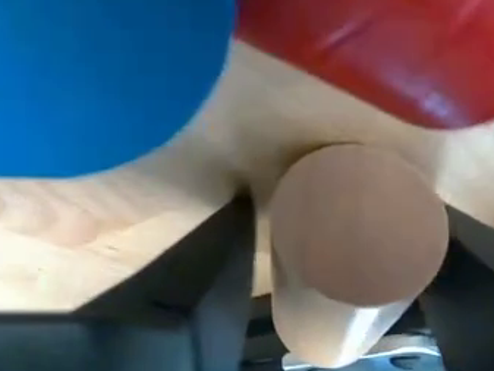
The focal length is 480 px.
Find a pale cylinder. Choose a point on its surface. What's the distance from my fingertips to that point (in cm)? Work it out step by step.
Where the fingertips would meet: pixel (332, 213), depth ~ 10.9 cm
Pale cylinder: pixel (361, 236), depth ~ 7.8 cm
Forward = object depth - fingertip depth = 7.8 - 10.9 = -3.1 cm
Right of the fingertips ~ 0.2 cm
Down from the fingertips ~ -0.1 cm
Total distance = sqrt(forward**2 + right**2 + down**2) = sqrt((-3.1)**2 + 0.2**2 + (-0.1)**2) = 3.1 cm
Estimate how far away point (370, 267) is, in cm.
7.7
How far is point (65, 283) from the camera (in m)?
0.131
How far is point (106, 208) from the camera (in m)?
0.096
